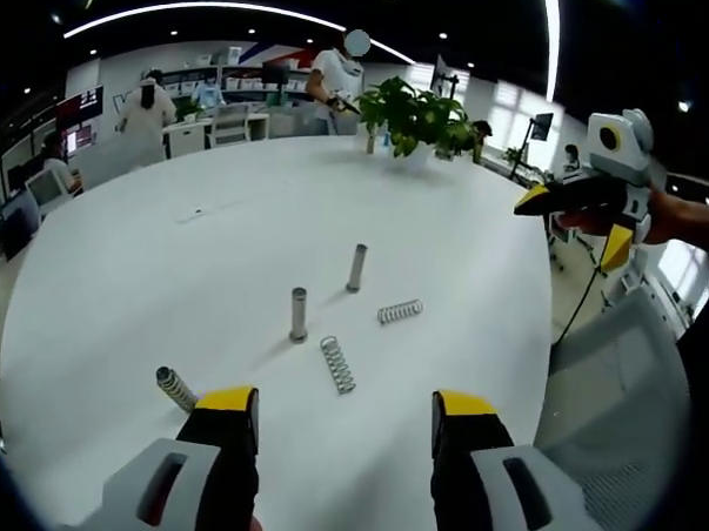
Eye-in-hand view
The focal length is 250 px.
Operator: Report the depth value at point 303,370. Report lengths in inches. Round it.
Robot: 8
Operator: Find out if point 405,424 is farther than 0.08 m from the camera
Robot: yes
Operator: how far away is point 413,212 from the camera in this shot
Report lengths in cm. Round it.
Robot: 51
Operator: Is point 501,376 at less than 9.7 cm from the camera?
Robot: no
